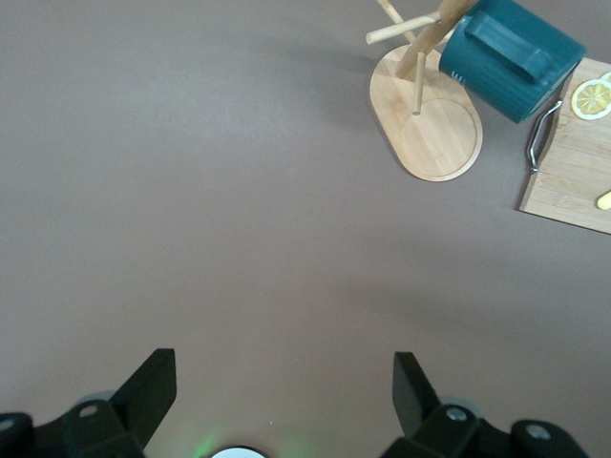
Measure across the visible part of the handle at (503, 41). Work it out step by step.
Real size ≈ 7.6 cm
Endpoints: (472, 19), (546, 72)
Apparent size = sqrt((546 - 472)^2 + (72 - 19)^2) = 91 px
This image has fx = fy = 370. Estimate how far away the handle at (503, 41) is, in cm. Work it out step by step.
Distance from the camera = focal length * real size / apparent size = 370 * 7.6 / 91 = 30.9 cm
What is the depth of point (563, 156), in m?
0.57
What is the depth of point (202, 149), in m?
0.61
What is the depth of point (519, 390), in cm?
65.9
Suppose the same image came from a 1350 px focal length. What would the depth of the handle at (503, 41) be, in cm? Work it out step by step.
Distance from the camera = focal length * real size / apparent size = 1350 * 7.6 / 91 = 112.7 cm
